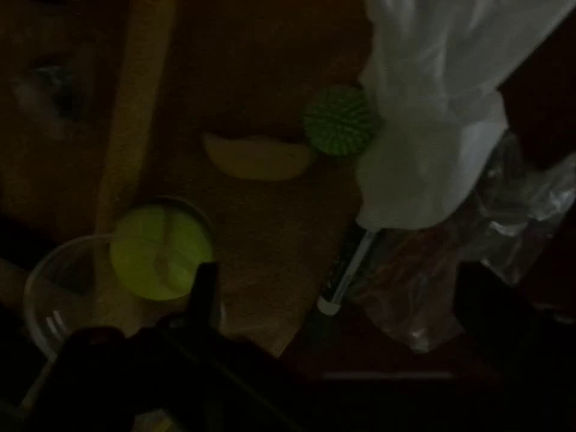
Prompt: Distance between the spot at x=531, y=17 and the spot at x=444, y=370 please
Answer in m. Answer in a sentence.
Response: The segment joining the spot at x=531, y=17 and the spot at x=444, y=370 has a length of 0.271 m.

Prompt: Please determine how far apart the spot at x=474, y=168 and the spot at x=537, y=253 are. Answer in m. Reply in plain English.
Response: Straight-line distance, the spot at x=474, y=168 to the spot at x=537, y=253: 0.078 m.

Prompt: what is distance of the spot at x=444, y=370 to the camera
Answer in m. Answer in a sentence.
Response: The camera sees the spot at x=444, y=370 at a depth of 0.368 m.

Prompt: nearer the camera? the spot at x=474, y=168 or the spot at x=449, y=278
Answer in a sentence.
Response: Checking the spot at x=474, y=168 against the spot at x=449, y=278, the one with less depth is the spot at x=474, y=168.

